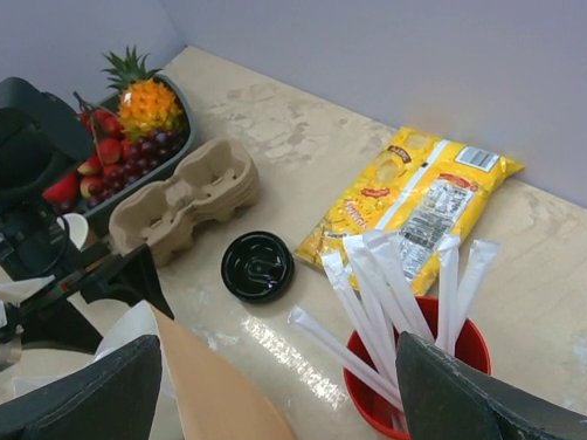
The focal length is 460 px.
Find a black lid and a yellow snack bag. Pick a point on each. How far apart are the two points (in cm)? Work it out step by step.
Black lid: at (257, 262), depth ≈ 58.0 cm
Yellow snack bag: at (427, 187), depth ≈ 54.4 cm
Gap across the image ≈ 22.0 cm
Depth gap = 58.0 - 54.4 = 3.6 cm
Total distance = √(gap across the image² + depth gap²) = √(22.0² + 3.6²) = 22.3 cm
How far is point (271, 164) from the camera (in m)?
0.691
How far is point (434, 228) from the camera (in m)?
0.515
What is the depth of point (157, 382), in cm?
14.4
